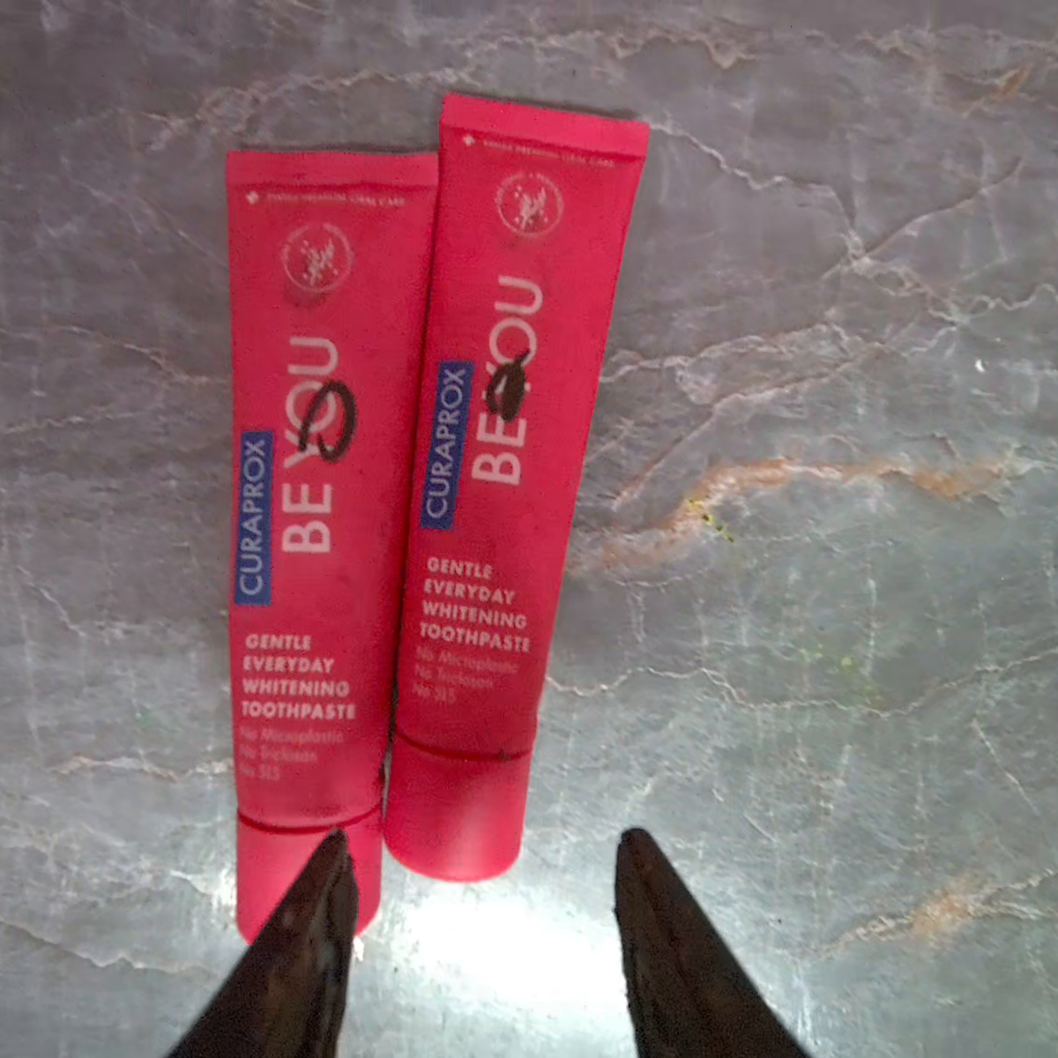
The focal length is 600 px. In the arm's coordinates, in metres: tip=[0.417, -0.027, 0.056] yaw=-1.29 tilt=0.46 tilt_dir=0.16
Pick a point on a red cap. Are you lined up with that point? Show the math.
Red cap: at (458, 799)
Going straight down, the gripper lands at: (481, 808)
Error right in the picture ≈ -0.005 m
Error up in the picture ≈ 0.002 m
Picture right, in the arm's axes = (cos(yaw), sin(yaw)) = (cos(-1.29), sin(-1.29)) = (0.277, -0.961)
Picture up, in the arm's axes = (-sin(yaw), cos(yaw)) = (0.961, 0.277)
Move = error right × picture right + error up × picture up = -0.005 × (0.277, -0.961) + 0.002 × (0.961, 0.277) = (0.001, 0.005) m
Target = tip + move = (0.417, -0.027) + (0.001, 0.005) = (0.418, -0.022) m
Distance to move = √(0.001² + 0.005²) = 0.005 m
Lined up (within 0.02 m)? 0.005 < 0.02, so yes
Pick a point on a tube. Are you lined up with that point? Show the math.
Tube: at (534, 170)
Going straight down, the gripper lands at: (481, 808)
Error right in the picture ≈ 0.013 m
Error up in the picture ≈ 0.122 m
Picture right, in the arm's axes = (cos(yaw), sin(yaw)) = (cos(-1.29), sin(-1.29)) = (0.277, -0.961)
Picture up, in the arm's axes = (-sin(yaw), cos(yaw)) = (0.961, 0.277)
Move = error right × picture right + error up × picture up = 0.013 × (0.277, -0.961) + 0.122 × (0.961, 0.277) = (0.121, 0.021) m
Target = tip + move = (0.417, -0.027) + (0.121, 0.021) = (0.538, -0.006) m
Distance to move = √(0.121² + 0.021²) = 0.123 m
Lined up (within 0.02 m)? 0.123 ≥ 0.02, so no
